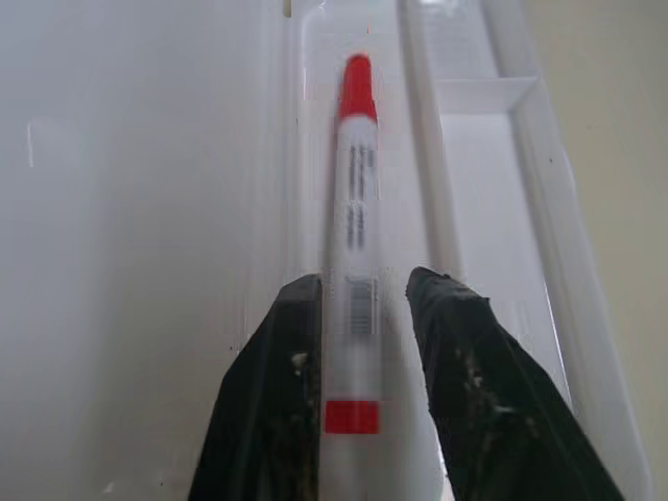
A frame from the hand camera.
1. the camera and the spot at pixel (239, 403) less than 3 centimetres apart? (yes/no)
no
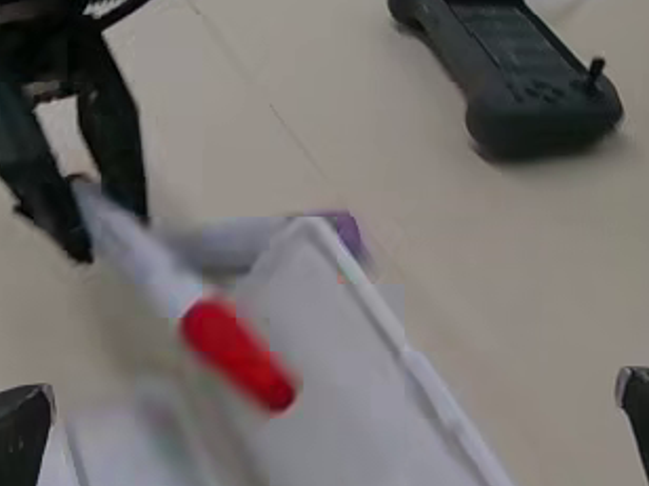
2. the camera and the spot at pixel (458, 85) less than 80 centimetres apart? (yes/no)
yes
